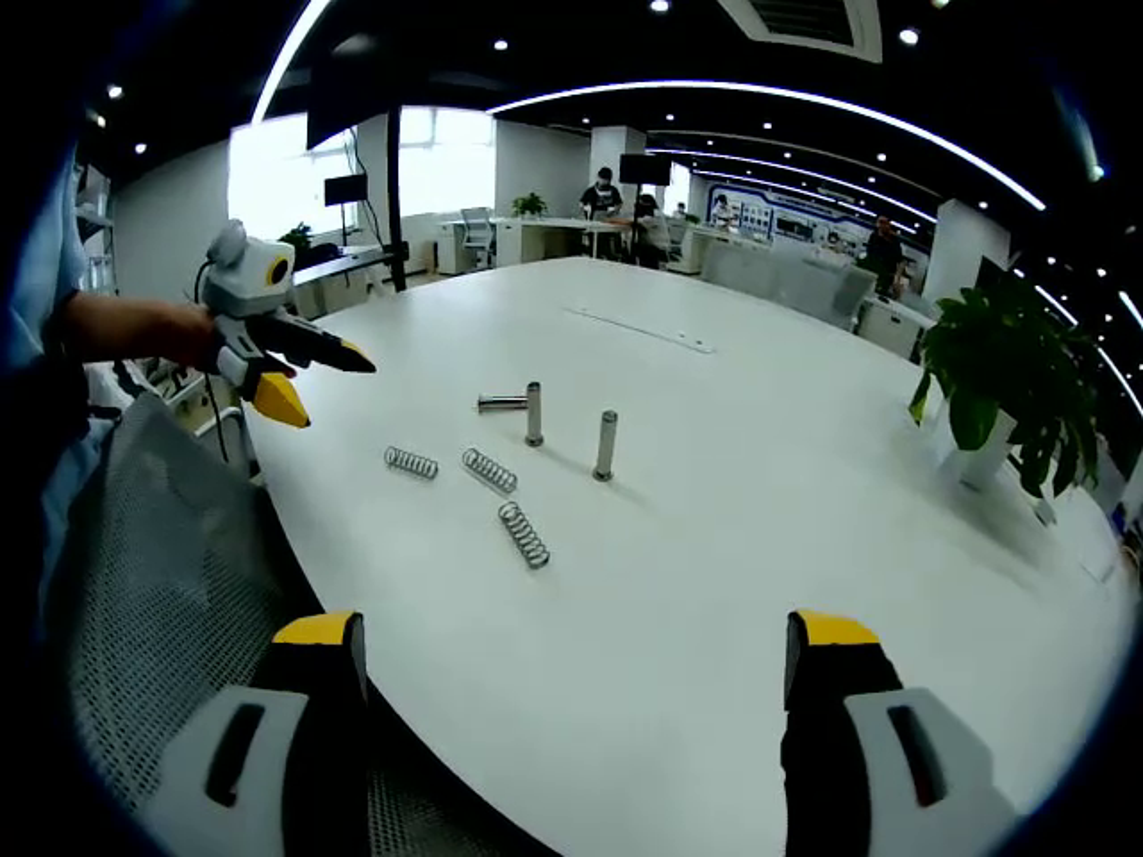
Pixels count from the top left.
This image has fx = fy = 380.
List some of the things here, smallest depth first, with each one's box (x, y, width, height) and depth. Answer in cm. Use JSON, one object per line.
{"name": "metal spring", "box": [498, 502, 52, 68], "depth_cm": 23.0}
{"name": "metal spring", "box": [384, 446, 54, 34], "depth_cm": 29.9}
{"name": "metal spring", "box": [463, 448, 55, 47], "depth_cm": 30.0}
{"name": "metal pin", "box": [593, 411, 25, 71], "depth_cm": 30.2}
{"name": "metal pin", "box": [525, 382, 18, 64], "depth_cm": 32.6}
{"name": "green potted plant", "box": [279, 223, 34, 31], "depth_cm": 199.6}
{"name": "black monitor", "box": [325, 173, 43, 34], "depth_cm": 280.6}
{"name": "black monitor", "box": [620, 155, 52, 31], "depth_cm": 285.2}
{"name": "green potted plant", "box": [513, 193, 35, 25], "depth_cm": 375.5}
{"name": "gray mesh chair", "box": [461, 207, 35, 61], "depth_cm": 381.5}
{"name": "gray mesh chair", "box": [668, 218, 21, 43], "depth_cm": 382.1}

